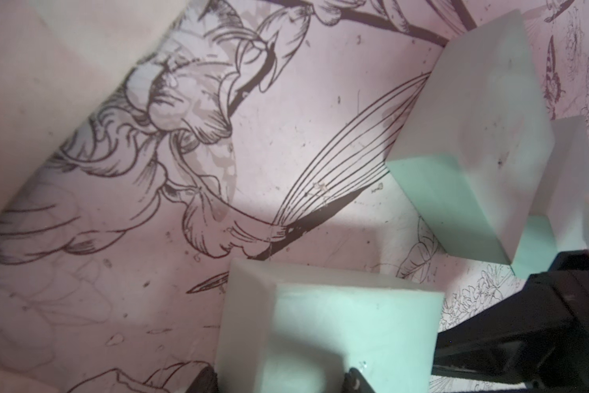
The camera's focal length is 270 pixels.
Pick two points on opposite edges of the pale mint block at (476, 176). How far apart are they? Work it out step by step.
Actual size ≈ 12.2 cm
Endpoints: (443, 50), (500, 264)
Apparent size = √((500 − 443)² + (264 − 50)²) = 221 px
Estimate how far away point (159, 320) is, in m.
0.094
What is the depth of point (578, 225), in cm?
21.3
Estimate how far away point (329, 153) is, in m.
0.125
